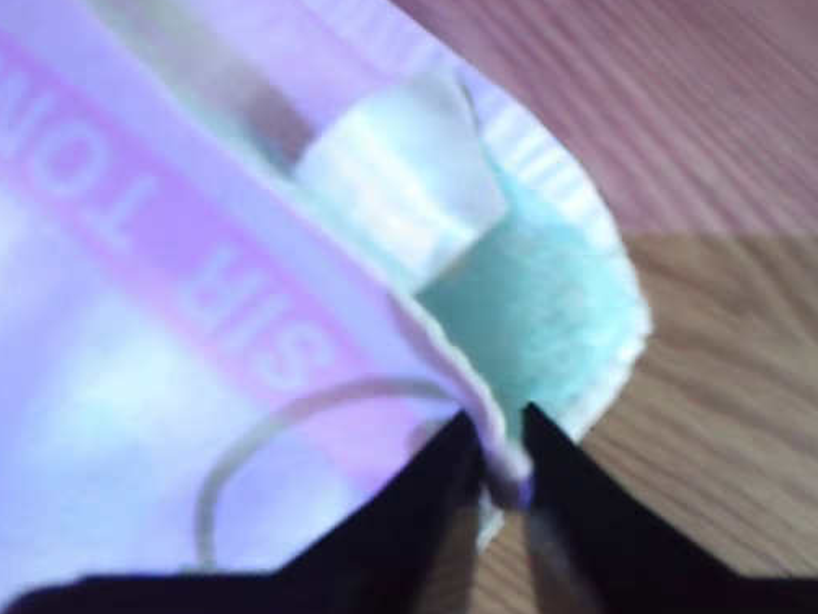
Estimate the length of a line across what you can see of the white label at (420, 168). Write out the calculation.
Actual size ≈ 3.5 cm
Edge pixels: (354, 226), (475, 121)
Size in pixels = √((475 - 354)² + (226 - 121)²) = 160 px
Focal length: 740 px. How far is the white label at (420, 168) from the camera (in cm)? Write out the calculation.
Distance from the camera = focal length · actual size / size in pixels = 740 · 3.5 / 160 = 16.2 cm
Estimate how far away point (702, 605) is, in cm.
5.4
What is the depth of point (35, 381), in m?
0.14
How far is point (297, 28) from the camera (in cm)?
16.1
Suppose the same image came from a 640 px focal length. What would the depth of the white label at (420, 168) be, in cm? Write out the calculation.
Distance from the camera = focal length · actual size / size in pixels = 640 · 3.5 / 160 = 14.0 cm
